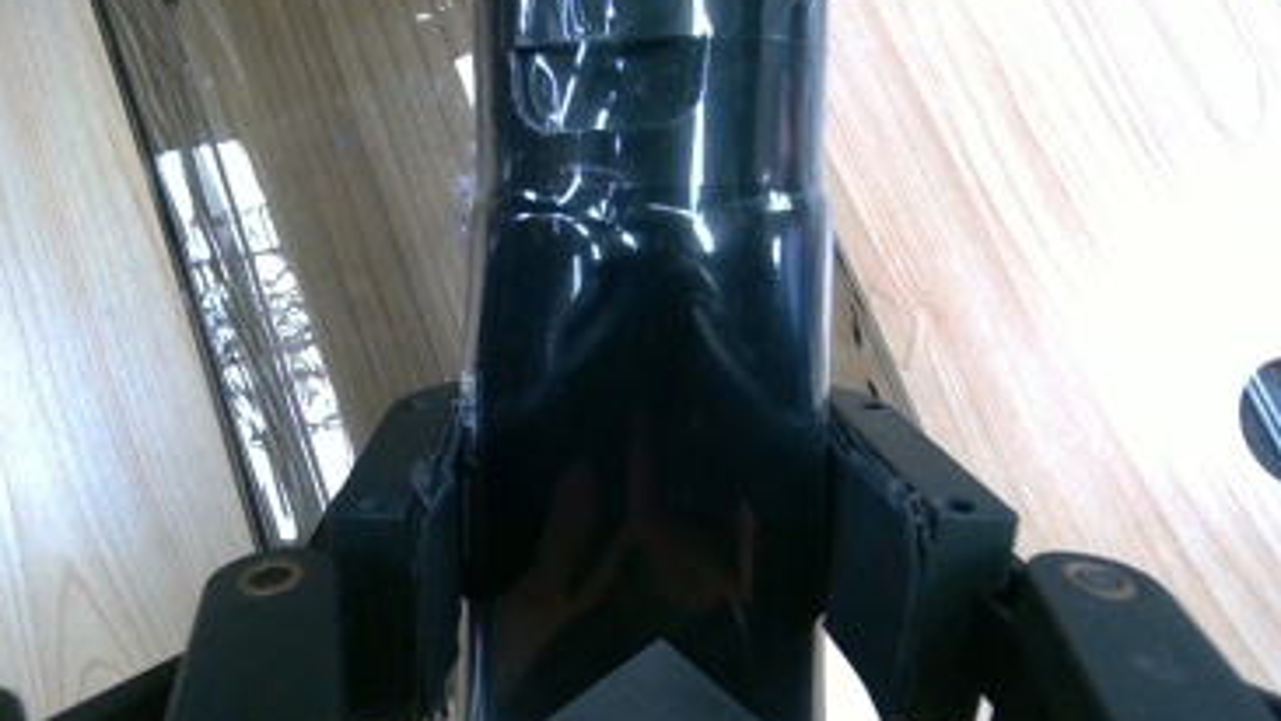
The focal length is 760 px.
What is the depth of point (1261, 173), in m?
0.29
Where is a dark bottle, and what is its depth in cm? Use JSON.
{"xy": [645, 456], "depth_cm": 8.2}
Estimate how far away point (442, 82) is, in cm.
27.1
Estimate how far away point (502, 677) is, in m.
0.09
